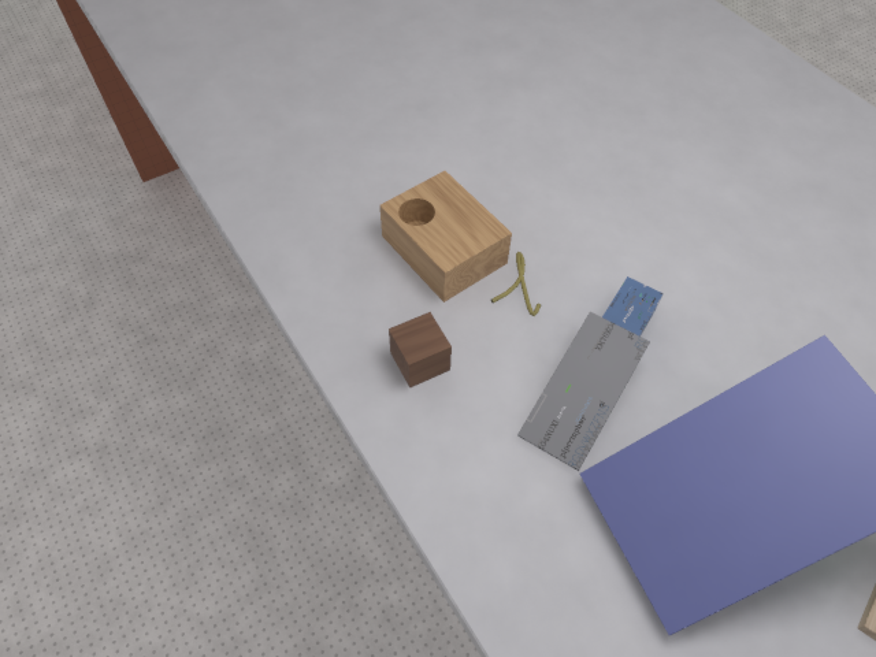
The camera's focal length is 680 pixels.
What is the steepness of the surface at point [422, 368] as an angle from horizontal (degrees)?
Around 90 deg.
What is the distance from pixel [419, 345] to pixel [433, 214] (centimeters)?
Around 18.8 cm.
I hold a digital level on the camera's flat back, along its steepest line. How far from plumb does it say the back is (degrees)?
Around 57 deg.
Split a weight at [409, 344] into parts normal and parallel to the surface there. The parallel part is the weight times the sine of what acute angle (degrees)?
Around 0 deg.
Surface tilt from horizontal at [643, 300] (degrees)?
Around 0 deg.
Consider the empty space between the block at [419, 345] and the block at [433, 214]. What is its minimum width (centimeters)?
Around 4.9 cm.
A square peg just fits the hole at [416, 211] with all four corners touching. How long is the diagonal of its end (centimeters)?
Around 4.3 cm.
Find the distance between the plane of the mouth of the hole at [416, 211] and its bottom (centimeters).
Around 3.9 cm.
